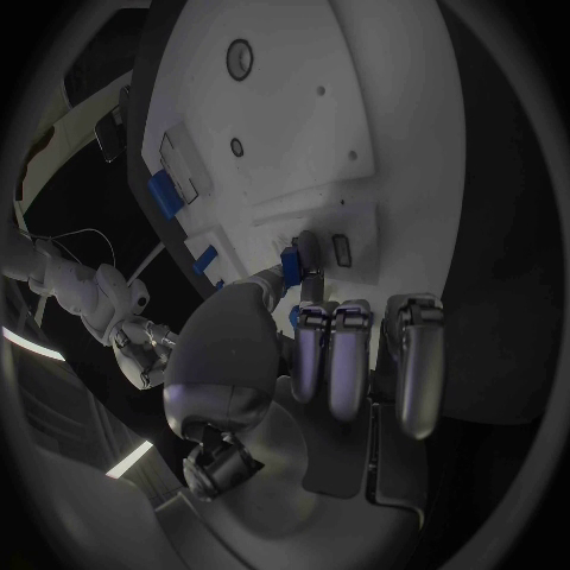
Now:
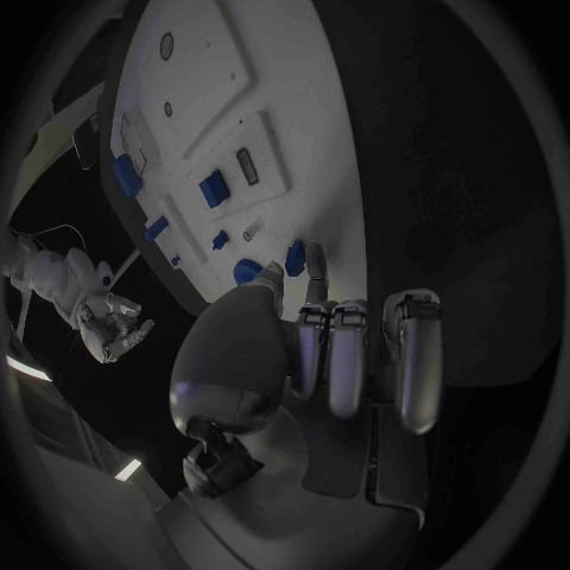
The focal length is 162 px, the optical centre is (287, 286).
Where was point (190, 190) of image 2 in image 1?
[256, 240]
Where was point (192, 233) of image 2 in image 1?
[245, 267]
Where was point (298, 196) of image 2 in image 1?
[383, 286]
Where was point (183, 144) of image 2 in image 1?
[256, 194]
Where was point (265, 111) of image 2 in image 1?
[376, 206]
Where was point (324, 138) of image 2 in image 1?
[426, 254]
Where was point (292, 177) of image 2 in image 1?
[384, 271]
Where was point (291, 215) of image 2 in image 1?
[370, 295]
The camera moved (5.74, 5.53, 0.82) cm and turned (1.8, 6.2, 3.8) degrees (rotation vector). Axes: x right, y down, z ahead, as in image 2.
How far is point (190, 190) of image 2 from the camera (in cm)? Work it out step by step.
Match in image 1: (256, 240)
Lens distortion: too large to triangulate
Estimated depth: about 15.0 cm
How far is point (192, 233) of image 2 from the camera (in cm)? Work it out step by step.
Match in image 1: (245, 267)
Lens distortion: too large to triangulate
Estimated depth: about 22.1 cm
